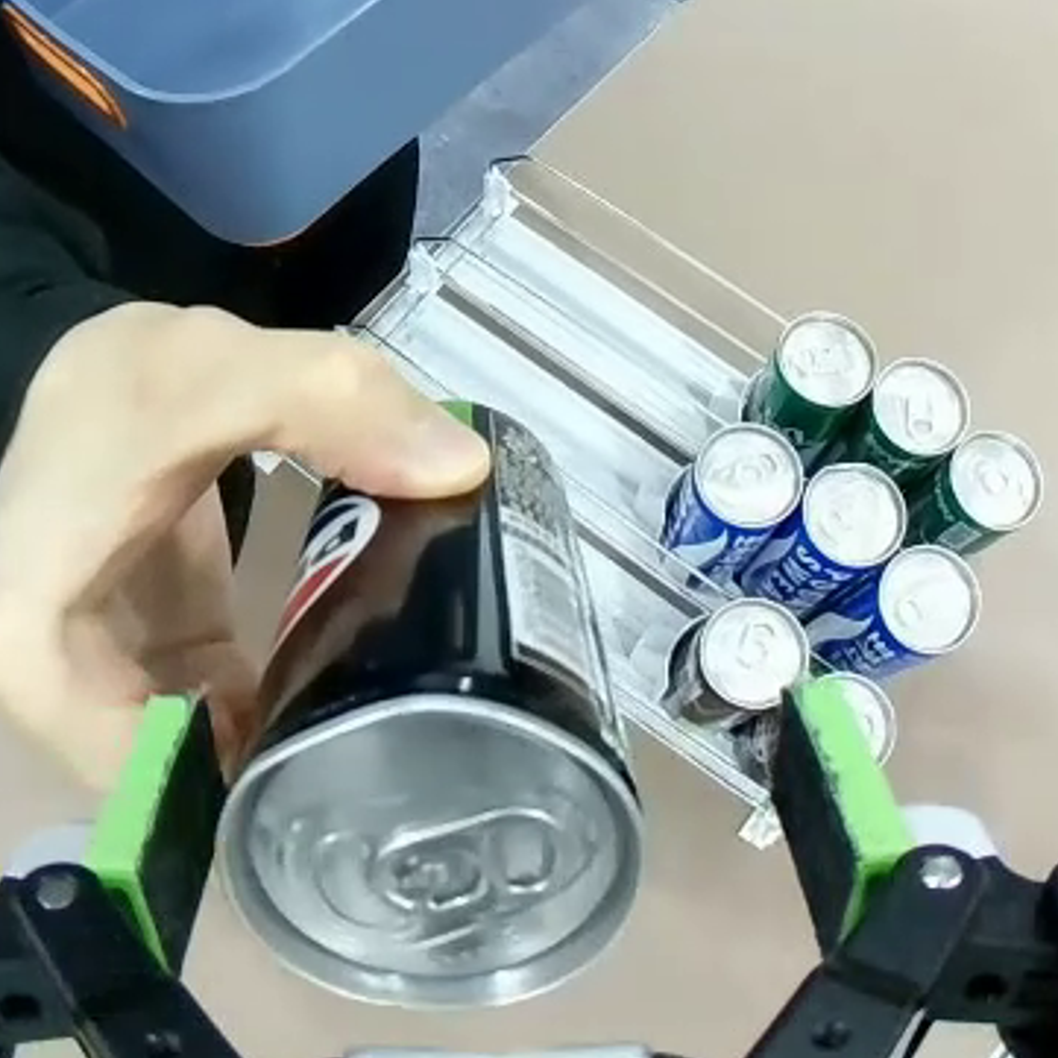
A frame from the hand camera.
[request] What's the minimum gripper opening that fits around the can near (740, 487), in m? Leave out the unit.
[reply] 0.048
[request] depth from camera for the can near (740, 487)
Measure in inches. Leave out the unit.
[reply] 18.8
